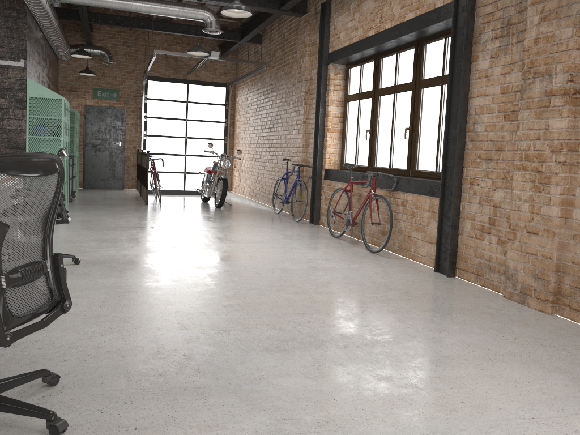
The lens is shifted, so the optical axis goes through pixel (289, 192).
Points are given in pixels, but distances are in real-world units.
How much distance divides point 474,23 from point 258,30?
608 cm

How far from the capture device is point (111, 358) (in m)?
2.66

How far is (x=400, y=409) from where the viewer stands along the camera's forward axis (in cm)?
226

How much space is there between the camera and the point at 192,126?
13.5m

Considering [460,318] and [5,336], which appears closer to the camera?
[5,336]

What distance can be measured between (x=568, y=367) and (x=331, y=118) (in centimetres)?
559

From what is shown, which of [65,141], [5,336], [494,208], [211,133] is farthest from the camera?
[211,133]

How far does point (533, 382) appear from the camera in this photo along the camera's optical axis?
2620mm

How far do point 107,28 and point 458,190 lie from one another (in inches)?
424

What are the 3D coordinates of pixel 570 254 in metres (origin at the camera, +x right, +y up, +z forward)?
(2.08, -0.46, 3.71)

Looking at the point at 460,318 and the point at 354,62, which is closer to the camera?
the point at 460,318

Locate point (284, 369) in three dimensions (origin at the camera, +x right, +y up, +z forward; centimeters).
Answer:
(-3, -93, 262)

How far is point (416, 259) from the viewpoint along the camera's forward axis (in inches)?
218

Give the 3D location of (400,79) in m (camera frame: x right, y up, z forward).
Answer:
(1.42, 1.45, 6.43)

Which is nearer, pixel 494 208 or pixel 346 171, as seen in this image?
pixel 494 208

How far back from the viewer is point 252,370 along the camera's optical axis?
8.50 feet

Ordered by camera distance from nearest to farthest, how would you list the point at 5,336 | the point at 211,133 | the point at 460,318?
the point at 5,336
the point at 460,318
the point at 211,133

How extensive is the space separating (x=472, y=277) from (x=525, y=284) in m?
0.68

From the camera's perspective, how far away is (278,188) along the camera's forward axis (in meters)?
10.1

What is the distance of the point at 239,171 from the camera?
13142mm

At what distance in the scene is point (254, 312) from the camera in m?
3.54

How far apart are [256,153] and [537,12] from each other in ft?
26.8

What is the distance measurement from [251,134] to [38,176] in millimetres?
10333
